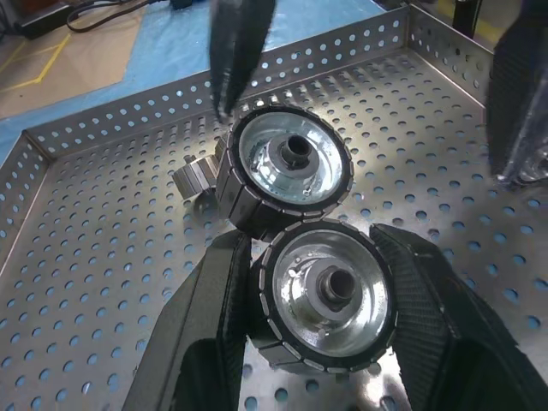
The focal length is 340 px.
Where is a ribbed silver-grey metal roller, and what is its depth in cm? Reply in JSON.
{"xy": [286, 169], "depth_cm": 9.2}
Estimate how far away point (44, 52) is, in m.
0.613
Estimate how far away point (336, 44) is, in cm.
32.1
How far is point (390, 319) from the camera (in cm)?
8.3
